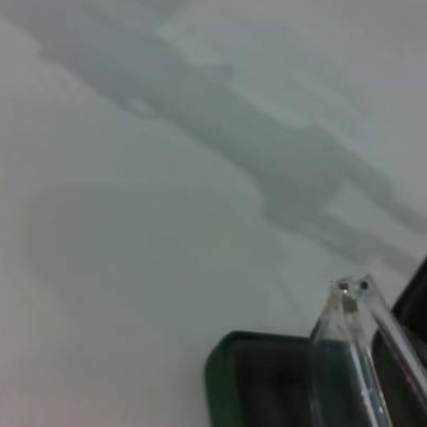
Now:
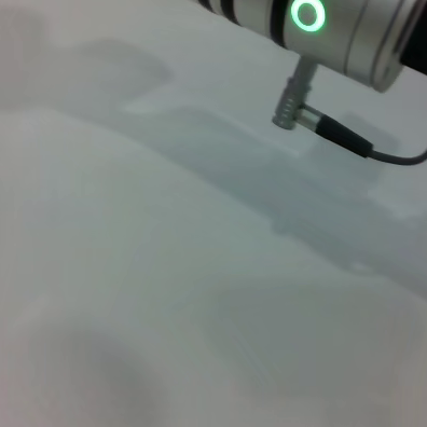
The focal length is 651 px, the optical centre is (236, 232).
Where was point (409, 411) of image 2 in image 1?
[192, 264]
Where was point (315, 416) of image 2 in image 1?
[80, 264]
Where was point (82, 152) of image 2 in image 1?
out of view
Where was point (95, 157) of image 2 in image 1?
out of view
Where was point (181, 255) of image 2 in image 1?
out of view
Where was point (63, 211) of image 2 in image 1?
out of view
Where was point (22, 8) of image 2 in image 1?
out of view
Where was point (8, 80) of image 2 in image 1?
out of view
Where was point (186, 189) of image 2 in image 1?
out of view
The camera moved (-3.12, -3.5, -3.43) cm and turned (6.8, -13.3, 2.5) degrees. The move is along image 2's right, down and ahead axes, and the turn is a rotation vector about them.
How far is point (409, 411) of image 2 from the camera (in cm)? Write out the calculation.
Same point in image 1: (192, 264)
Lens distortion: small
With the camera's turn undone = (192, 264) rotated by (-6.8, 13.3, -2.5) degrees = (348, 342)
Parallax in y = 342 - 411 = -69 px
Pixels from centre = 342 - 232 = 110 px
Depth = (focal length * move down - pixels from centre * move ahead) / parallax = (651 * (-3.5) - 110 * (-3.43)) / (-69) = (-2278.5 - (-377.3)) / (-69) = -1901.2 / (-69) = 27.6 cm
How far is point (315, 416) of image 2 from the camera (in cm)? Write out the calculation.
Same point in image 1: (80, 264)
Lens distortion: small
With the camera's turn undone = (80, 264) rotated by (-6.8, 13.3, -2.5) degrees = (236, 344)
Parallax in x = 236 - 315 = -79 px
Pixels from centre = 236 - 236 = 0 px
Depth = (focal length * move right - pixels from centre * move ahead) / parallax = (651 * (-3.12) - 0 * (-3.43)) / (-79) = (-2031.12 - 0) / (-79) = -2031.12 / (-79) = 25.7 cm
